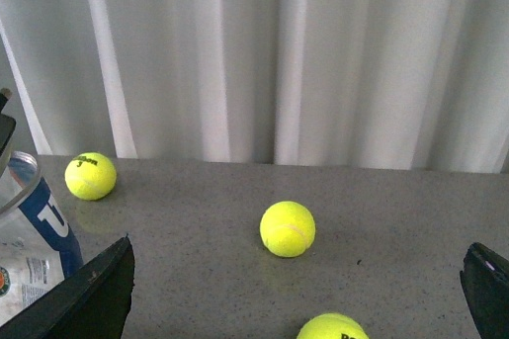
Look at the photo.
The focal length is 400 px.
### How long is a straight line from the fingertips to the can seen at (22, 262), in mm? No need to be exact. Say it as you would aloud.
Two hundred thirty-five millimetres.

